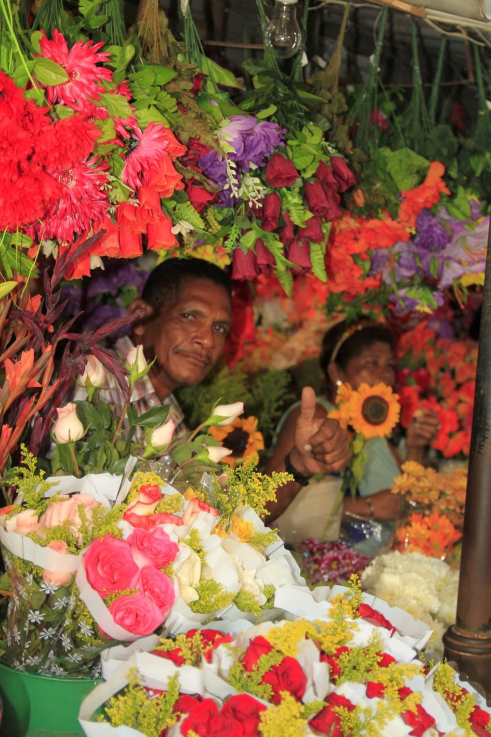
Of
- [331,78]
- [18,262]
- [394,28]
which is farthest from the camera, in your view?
[394,28]

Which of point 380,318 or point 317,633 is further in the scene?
point 380,318

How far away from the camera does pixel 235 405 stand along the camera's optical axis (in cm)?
143

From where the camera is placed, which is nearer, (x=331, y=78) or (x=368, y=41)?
(x=331, y=78)

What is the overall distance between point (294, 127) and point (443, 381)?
79.9 inches

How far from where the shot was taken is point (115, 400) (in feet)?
7.05

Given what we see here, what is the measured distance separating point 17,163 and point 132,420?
48 centimetres

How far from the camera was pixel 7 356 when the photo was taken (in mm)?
1387

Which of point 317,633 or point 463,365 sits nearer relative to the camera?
point 317,633

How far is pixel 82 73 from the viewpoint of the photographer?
3.99 ft

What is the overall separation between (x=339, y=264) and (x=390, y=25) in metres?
1.22

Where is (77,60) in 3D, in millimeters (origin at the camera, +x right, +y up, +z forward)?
(-244, 448, 1215)

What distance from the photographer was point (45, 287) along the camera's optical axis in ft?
4.41

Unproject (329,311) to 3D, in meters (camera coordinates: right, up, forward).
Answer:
(0.31, 0.21, 3.10)

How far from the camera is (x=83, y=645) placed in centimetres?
114

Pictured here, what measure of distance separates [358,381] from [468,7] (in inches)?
65.7

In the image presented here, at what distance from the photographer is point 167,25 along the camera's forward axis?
1.56 m

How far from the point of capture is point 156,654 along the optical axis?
1.08 m

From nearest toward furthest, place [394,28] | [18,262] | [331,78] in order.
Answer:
[18,262] → [331,78] → [394,28]

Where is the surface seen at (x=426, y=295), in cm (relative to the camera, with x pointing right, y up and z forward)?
(50, 20, 230)

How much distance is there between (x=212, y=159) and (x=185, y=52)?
0.21 m

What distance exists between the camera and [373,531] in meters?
2.72

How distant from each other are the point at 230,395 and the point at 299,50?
1.25 m
